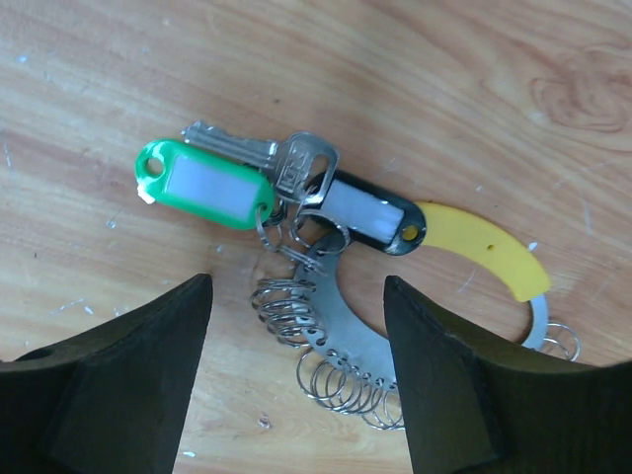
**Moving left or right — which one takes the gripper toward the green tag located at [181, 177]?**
Left.

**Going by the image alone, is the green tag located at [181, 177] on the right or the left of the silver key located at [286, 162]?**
Left.

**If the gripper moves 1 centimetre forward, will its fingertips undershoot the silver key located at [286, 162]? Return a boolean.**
True

